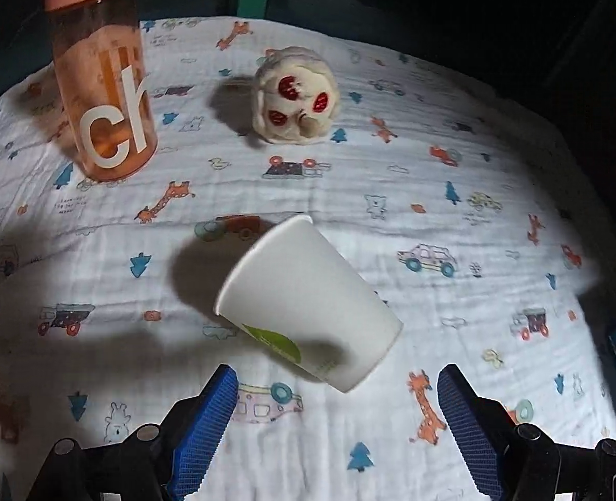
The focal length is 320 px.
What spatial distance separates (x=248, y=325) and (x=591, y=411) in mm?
328

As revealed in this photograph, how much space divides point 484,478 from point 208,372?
0.158m

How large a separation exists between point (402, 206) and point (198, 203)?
0.567 ft

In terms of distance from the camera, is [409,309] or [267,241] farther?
[409,309]

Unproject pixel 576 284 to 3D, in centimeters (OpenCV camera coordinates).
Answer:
(30.7, 3.0, 27.0)

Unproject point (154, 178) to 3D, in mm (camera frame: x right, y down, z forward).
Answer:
(-131, -64, 247)

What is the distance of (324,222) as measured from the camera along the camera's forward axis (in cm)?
24.4

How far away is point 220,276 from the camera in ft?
0.685

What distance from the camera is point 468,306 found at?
23.0 centimetres

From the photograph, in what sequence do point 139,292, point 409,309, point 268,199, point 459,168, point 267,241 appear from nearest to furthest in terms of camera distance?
point 267,241 → point 139,292 → point 409,309 → point 268,199 → point 459,168

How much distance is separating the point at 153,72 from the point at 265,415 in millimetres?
414

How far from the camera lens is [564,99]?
0.473m

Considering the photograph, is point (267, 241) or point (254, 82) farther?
point (254, 82)

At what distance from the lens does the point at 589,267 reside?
0.957 feet

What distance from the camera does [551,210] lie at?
333 mm

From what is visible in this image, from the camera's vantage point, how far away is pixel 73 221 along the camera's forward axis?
0.211 meters

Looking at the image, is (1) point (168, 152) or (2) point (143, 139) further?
(1) point (168, 152)

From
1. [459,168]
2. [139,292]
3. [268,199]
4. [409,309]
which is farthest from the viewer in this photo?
[459,168]

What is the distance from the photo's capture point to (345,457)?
0.159 meters

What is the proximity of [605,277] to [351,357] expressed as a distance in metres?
0.406

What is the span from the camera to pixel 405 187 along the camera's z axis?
0.289 m

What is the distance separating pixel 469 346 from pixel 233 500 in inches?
7.69

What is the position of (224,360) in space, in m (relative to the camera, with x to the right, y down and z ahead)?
(-0.051, 0.065, 0.181)
